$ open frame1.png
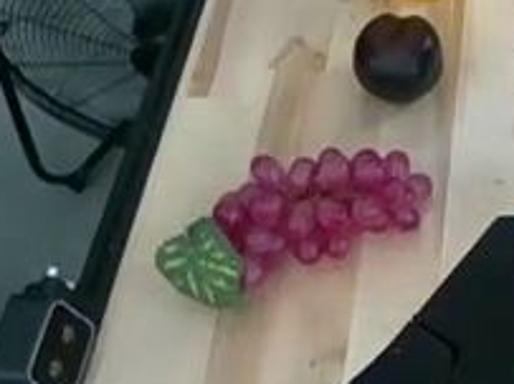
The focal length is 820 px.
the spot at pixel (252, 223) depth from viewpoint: 45.9 centimetres
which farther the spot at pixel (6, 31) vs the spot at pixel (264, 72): the spot at pixel (6, 31)
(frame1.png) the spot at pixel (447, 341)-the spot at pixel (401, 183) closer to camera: the spot at pixel (447, 341)
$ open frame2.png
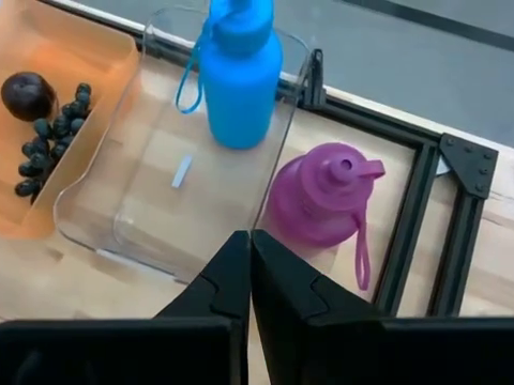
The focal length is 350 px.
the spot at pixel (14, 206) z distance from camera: 38.1 centimetres
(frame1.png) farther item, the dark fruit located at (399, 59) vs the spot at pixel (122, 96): the spot at pixel (122, 96)
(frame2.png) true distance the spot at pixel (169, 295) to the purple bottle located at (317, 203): 22.1 centimetres
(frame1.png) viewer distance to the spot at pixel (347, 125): 53.2 centimetres
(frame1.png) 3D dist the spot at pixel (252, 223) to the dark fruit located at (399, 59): 13.5 centimetres
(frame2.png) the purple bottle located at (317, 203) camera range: 21.5 centimetres
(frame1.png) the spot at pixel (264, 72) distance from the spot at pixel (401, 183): 14.9 centimetres
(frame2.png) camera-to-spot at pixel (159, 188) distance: 39.7 centimetres
